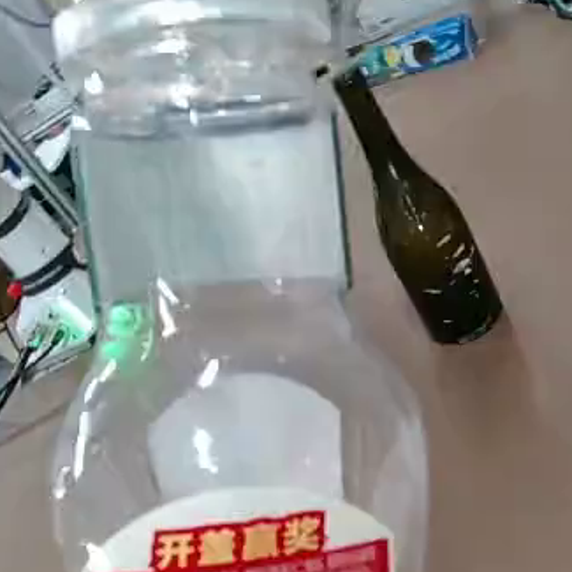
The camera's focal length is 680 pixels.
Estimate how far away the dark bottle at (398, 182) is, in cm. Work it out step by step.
True size ≈ 29.4 cm
Endpoints: (345, 75), (476, 338)
Size in the image = √((476 - 345)² + (338 - 75)²) = 294 px
Depth = focal length × true size / size in the image = 680 × 29.4 / 294 = 68.0 cm
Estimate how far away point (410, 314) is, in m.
0.804
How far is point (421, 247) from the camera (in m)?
0.658
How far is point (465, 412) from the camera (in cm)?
65.2
